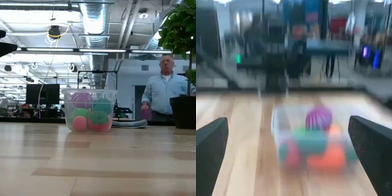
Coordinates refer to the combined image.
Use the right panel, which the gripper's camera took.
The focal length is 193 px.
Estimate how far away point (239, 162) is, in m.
0.375
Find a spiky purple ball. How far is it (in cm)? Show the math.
Position in the image: (319, 118)
Edges: (306, 116), (332, 118)
Apparent size = sqrt((332 - 306)**2 + (118 - 116)**2) = 26 px
True size ~ 5.1 cm
Distance from the camera = focal length * true size / apparent size = 193 * 5.1 / 26 = 37.9 cm
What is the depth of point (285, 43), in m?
0.592
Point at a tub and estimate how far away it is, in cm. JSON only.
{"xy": [314, 140], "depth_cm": 31.9}
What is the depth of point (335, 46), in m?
1.163
